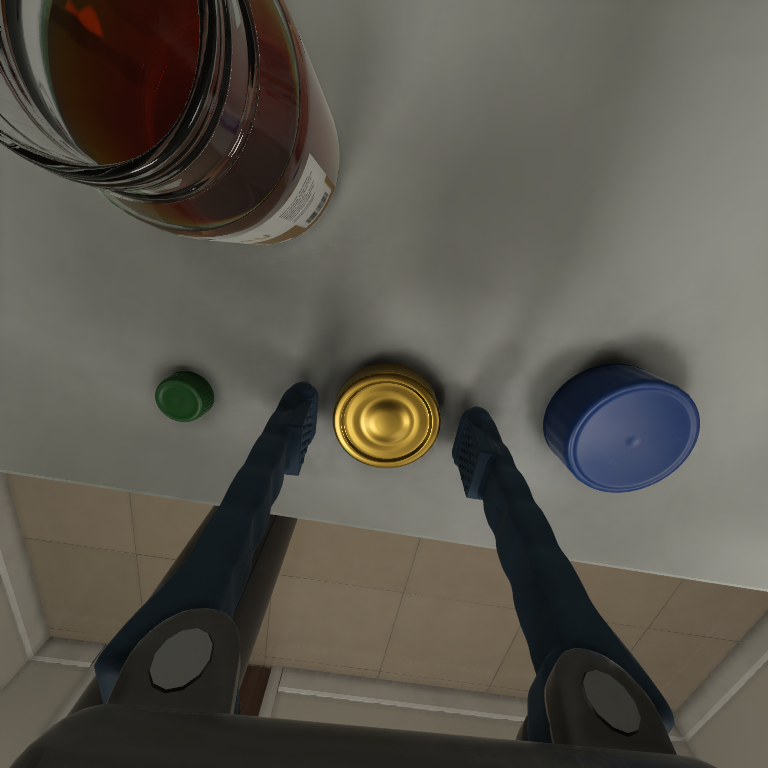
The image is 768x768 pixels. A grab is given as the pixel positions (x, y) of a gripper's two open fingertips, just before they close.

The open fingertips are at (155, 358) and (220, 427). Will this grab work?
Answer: Yes

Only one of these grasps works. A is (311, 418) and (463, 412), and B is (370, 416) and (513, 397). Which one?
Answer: A

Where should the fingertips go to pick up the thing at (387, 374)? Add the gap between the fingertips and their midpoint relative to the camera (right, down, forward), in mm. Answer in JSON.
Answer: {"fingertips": [[316, 412], [458, 413]], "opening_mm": 79, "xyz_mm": [2, 16, 183]}

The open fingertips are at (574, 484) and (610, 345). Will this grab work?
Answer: Yes

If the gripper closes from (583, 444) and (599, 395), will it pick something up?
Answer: No

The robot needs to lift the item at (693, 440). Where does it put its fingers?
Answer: [[549, 474], [672, 360]]

